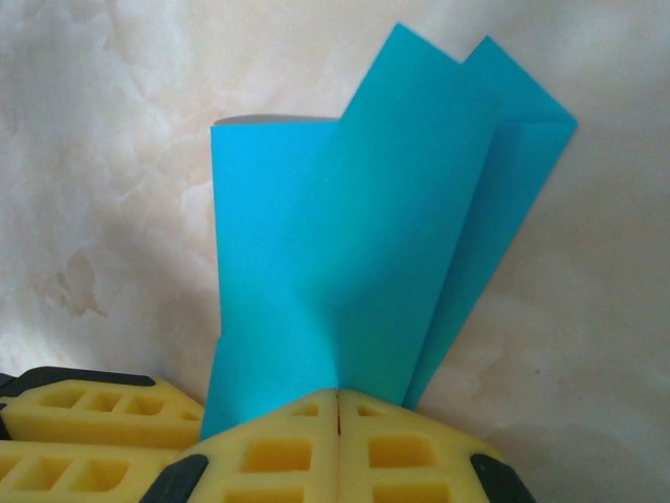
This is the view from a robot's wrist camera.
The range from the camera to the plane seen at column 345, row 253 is eight centimetres.
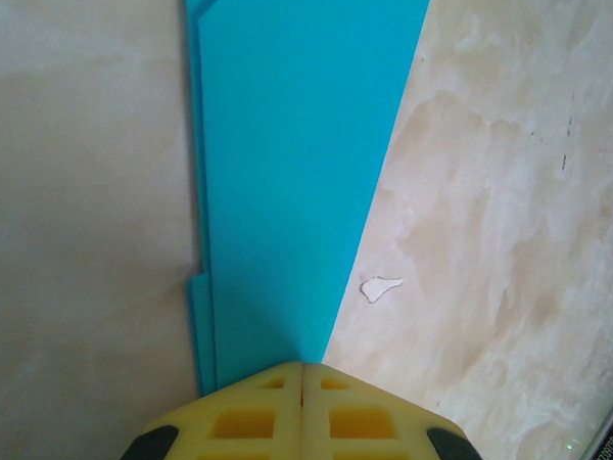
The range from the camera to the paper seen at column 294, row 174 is eight centimetres.
